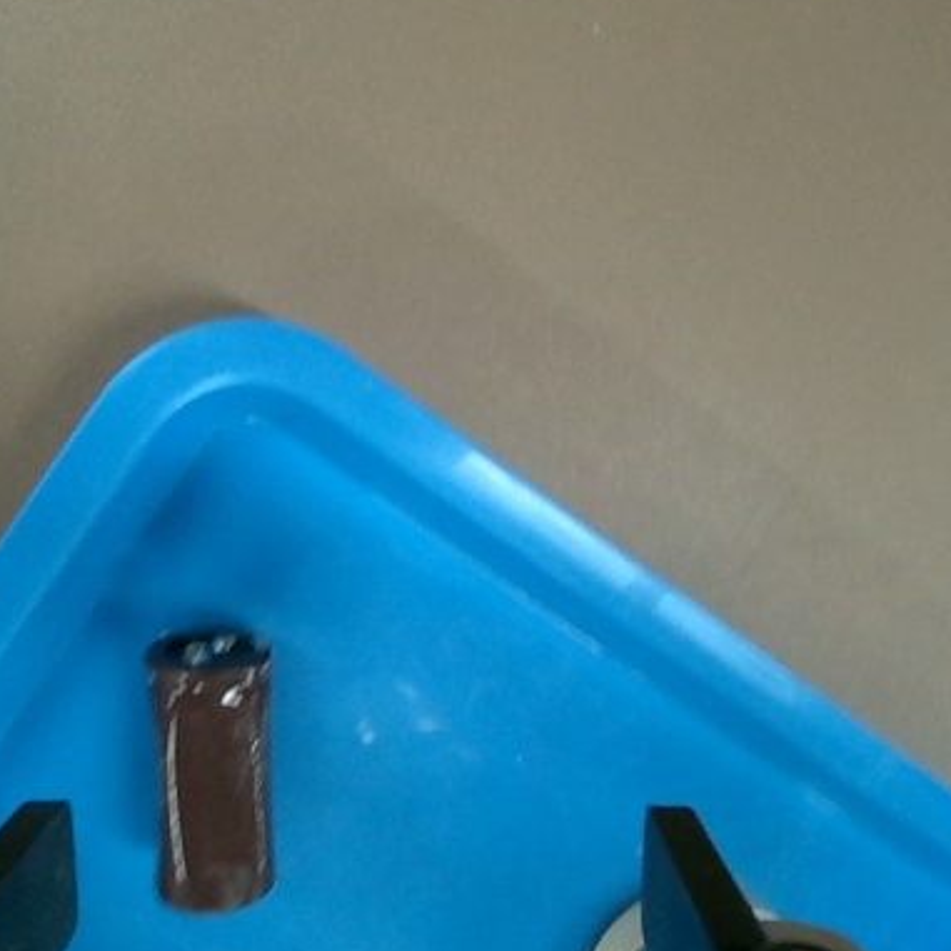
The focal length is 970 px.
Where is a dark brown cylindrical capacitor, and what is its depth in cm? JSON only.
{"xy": [208, 675], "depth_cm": 21.5}
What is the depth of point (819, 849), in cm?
28.4
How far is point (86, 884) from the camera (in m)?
0.25
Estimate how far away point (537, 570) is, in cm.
22.6
